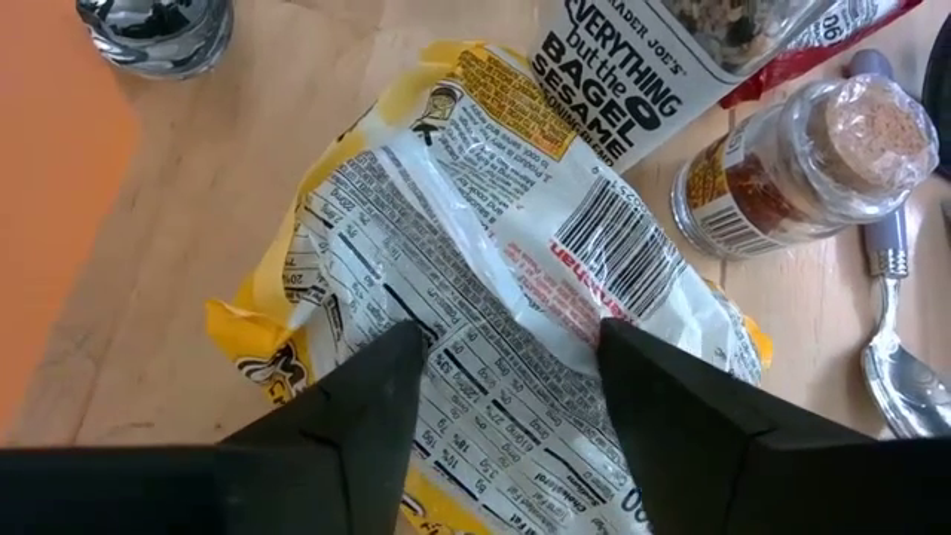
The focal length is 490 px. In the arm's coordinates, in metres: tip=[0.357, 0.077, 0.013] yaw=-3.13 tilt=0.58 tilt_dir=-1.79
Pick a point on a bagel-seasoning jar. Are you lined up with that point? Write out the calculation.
Bagel-seasoning jar: pixel (676, 42)
Going straight down, the gripper lands at: (520, 347)
Error right in the picture ≈ 0.023 m
Error up in the picture ≈ 0.057 m
Picture right, in the arm's axes = (cos(yaw), sin(yaw)) = (cos(-3.13), sin(-3.13)) = (-1.000, -0.012)
Picture up, in the arm's axes = (-sin(yaw), cos(yaw)) = (0.012, -1.000)
Move = error right × picture right + error up × picture up = 0.023 × (-1.000, -0.012) + 0.057 × (0.012, -1.000) = (-0.022, -0.057) m
Target = tip + move = (0.357, 0.077) + (-0.022, -0.057) = (0.335, 0.020) m
Length of the move = √((-0.022)² + (-0.057)²) = 0.061 m
Lined up (within 0.02 m)? 0.061 ≥ 0.02, so no
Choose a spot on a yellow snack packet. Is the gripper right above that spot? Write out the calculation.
Yellow snack packet: pixel (491, 254)
Going straight down, the gripper lands at: (520, 347)
Error right in the picture ≈ -0.009 m
Error up in the picture ≈ 0.019 m
Picture right, in the arm's axes = (cos(yaw), sin(yaw)) = (cos(-3.13), sin(-3.13)) = (-1.000, -0.012)
Picture up, in the arm's axes = (-sin(yaw), cos(yaw)) = (0.012, -1.000)
Move = error right × picture right + error up × picture up = -0.009 × (-1.000, -0.012) + 0.019 × (0.012, -1.000) = (0.009, -0.019) m
Target = tip + move = (0.357, 0.077) + (0.009, -0.019) = (0.366, 0.058) m
Length of the move = √(0.009² + (-0.019)²) = 0.021 m
Lined up (within 0.02 m)? 0.021 ≥ 0.02, so no
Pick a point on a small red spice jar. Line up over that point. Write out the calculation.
Small red spice jar: pixel (804, 168)
Going straight down, the gripper lands at: (520, 347)
Error right in the picture ≈ 0.065 m
Error up in the picture ≈ 0.042 m
Picture right, in the arm's axes = (cos(yaw), sin(yaw)) = (cos(-3.13), sin(-3.13)) = (-1.000, -0.012)
Picture up, in the arm's axes = (-sin(yaw), cos(yaw)) = (0.012, -1.000)
Move = error right × picture right + error up × picture up = 0.065 × (-1.000, -0.012) + 0.042 × (0.012, -1.000) = (-0.064, -0.043) m
Target = tip + move = (0.357, 0.077) + (-0.064, -0.043) = (0.293, 0.034) m
Length of the move = √((-0.064)² + (-0.043)²) = 0.077 m
Lined up to begin with (within 0.02 m)? 0.077 ≥ 0.02, so no
